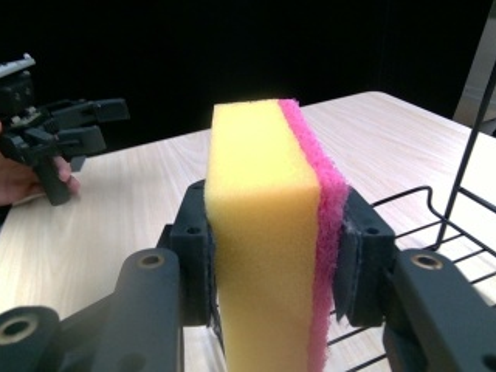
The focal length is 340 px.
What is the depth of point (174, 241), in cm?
7.2
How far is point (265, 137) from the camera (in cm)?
8.4
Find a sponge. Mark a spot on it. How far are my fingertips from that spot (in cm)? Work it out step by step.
Where the fingertips would meet: at (264, 205), depth ≈ 11.2 cm
Sponge: at (276, 188), depth ≈ 6.4 cm
Forward = object depth − fingertip depth = 6.4 − 11.2 = -4.8 cm
Right of the fingertips ≈ -0.2 cm
Down from the fingertips ≈ -0.6 cm
Straight-line distance = √(forward² + right² + down²) = √((-4.8)² + (-0.2)² + (-0.6)²) = 4.8 cm
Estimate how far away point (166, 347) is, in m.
0.047
